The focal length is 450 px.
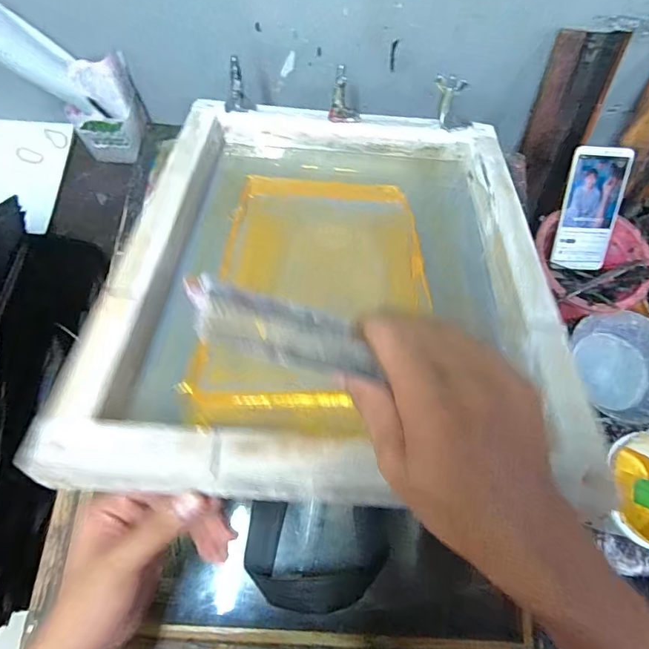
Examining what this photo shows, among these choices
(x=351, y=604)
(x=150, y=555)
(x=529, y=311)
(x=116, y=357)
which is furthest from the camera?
(x=351, y=604)

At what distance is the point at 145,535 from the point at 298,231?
30.4cm

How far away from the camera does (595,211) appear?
592 millimetres

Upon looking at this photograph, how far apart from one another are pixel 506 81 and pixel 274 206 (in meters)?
0.392

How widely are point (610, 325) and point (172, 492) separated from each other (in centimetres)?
65.3

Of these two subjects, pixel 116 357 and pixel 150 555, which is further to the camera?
pixel 116 357

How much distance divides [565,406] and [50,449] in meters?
0.331

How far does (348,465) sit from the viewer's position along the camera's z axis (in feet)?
0.900

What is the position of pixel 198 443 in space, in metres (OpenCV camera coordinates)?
(-0.076, 0.073, 0.270)

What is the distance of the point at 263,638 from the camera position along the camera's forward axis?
16.18 inches

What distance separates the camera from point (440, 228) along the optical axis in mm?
468

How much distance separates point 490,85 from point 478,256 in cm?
33.1

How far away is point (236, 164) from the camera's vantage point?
53.4cm

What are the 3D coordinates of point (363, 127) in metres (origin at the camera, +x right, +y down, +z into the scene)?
(0.049, -0.241, 0.551)

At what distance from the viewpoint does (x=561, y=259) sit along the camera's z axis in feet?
2.028

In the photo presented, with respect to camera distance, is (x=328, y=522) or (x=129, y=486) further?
(x=328, y=522)

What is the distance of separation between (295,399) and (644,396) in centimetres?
56.2

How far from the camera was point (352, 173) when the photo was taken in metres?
0.536

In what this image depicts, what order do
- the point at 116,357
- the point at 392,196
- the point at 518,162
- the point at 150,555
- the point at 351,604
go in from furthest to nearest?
1. the point at 518,162
2. the point at 392,196
3. the point at 351,604
4. the point at 116,357
5. the point at 150,555

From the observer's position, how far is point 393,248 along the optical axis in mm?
449

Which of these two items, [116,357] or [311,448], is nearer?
[311,448]

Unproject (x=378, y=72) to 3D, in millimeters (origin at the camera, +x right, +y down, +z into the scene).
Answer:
(78, -356, 635)

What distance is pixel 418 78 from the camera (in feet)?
2.101
